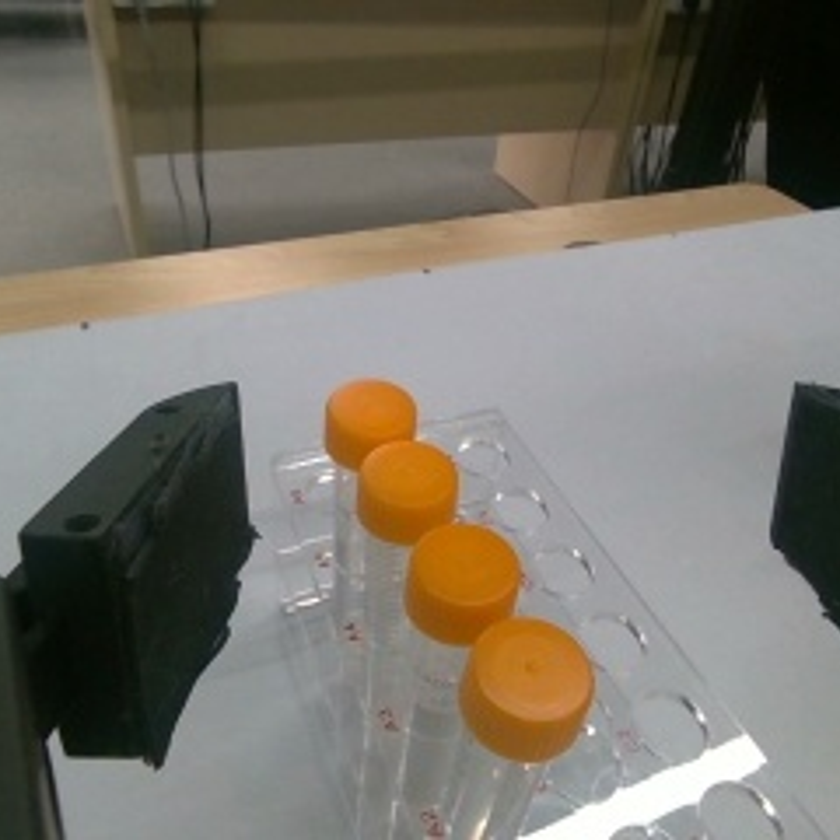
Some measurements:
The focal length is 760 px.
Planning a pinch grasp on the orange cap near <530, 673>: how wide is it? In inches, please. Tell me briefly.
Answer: The estimated width of the orange cap near <530, 673> is 0.8 in.
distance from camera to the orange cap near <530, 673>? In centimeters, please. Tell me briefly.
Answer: Measured from the camera, the orange cap near <530, 673> is 12.2 cm away.
